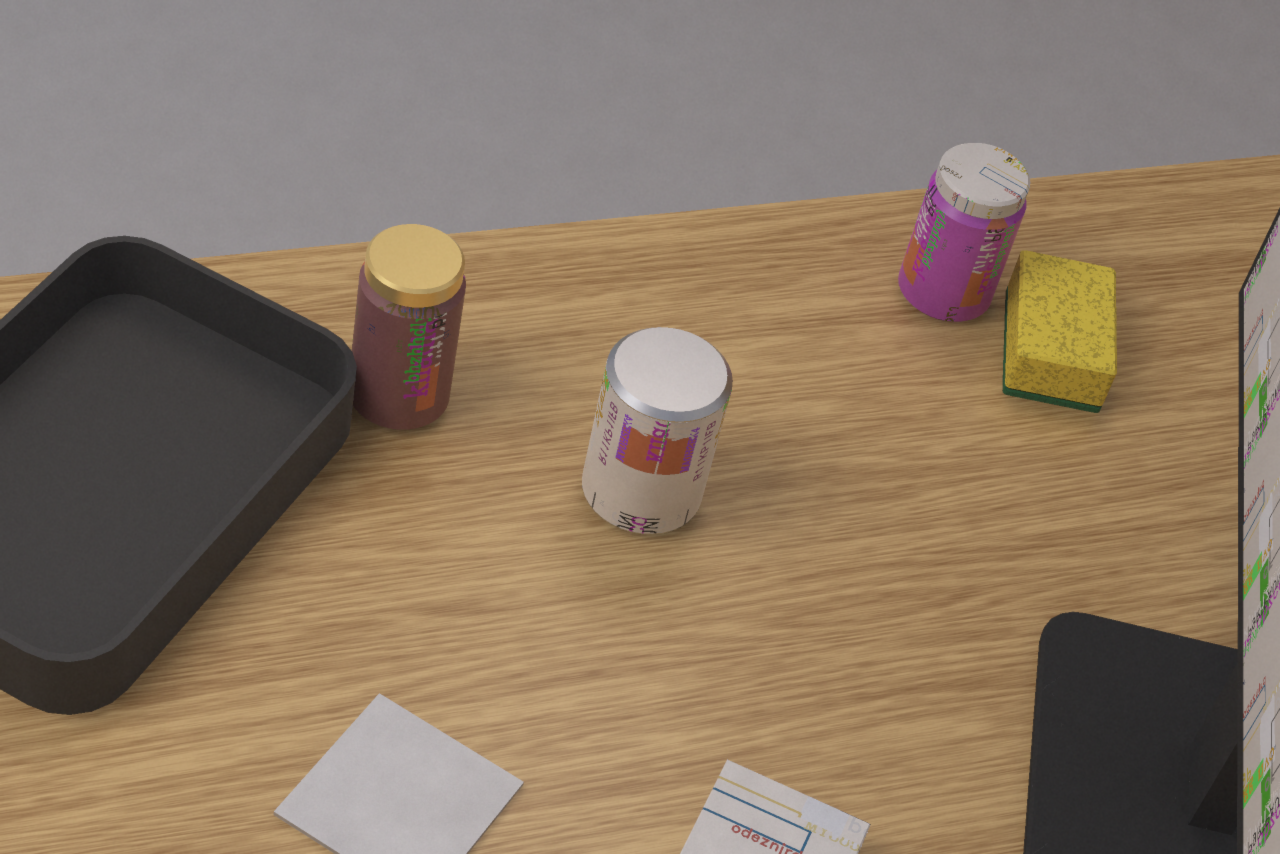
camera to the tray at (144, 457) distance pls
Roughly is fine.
Roughly 1.4 m from the viewpoint.
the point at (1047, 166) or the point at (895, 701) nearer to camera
The point at (895, 701) is closer.
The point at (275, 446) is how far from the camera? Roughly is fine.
Roughly 1.5 m from the viewpoint.
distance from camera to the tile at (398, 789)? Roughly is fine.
1.3 m from the camera.
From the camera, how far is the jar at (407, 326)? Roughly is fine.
Roughly 1.4 m from the viewpoint.
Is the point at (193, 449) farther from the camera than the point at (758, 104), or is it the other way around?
It would be the point at (758, 104).
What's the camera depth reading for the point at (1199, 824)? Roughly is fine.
Depth: 1.4 m.
